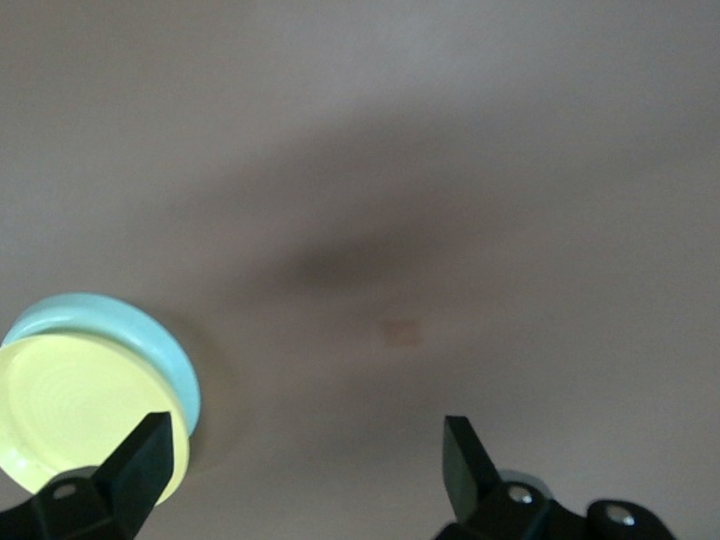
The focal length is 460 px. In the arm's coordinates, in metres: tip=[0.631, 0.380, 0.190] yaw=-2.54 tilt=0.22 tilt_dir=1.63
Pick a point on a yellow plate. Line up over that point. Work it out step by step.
Yellow plate: at (57, 397)
Going straight down, the gripper lands at: (354, 259)
Gap right in the picture ≈ -0.252 m
Gap up in the picture ≈ -0.124 m
Picture right, in the arm's axes = (cos(yaw), sin(yaw)) = (cos(-2.54), sin(-2.54)) = (-0.824, -0.566)
Picture up, in the arm's axes = (-sin(yaw), cos(yaw)) = (0.566, -0.824)
Move = gap right × picture right + gap up × picture up = -0.252 × (-0.824, -0.566) + (-0.124) × (0.566, -0.824) = (0.137, 0.245) m
New position = tip + move = (0.631, 0.380) + (0.137, 0.245) = (0.768, 0.625) m
Distance to move = √(0.137² + 0.245²) = 0.281 m
Already lined up (within 0.02 m)? 0.281 ≥ 0.02, so no
